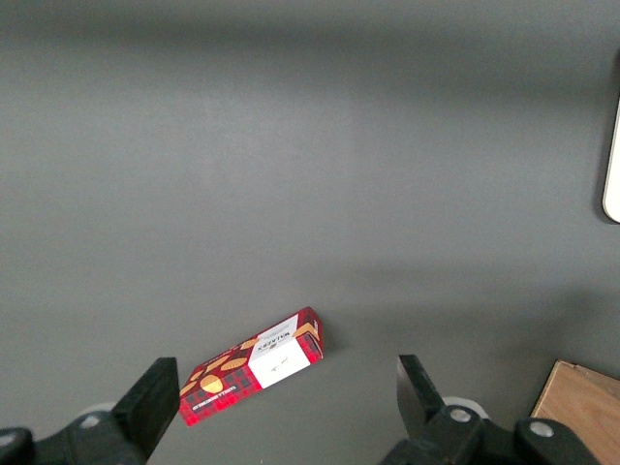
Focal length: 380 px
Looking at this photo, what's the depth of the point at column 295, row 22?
50.4 centimeters, roughly.
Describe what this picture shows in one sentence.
A red tartan box with pictures of round biscuits on it lies on a plain grey surface in front of two black gripper fingers, with a brown wood-like object at the lower right and part of a white object at the right edge.
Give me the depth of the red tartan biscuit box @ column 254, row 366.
It's about 48.3 centimeters away.
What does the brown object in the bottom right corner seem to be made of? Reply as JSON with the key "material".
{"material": "wood"}
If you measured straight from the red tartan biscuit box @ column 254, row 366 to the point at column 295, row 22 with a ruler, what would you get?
The distance is about 45.9 centimeters.
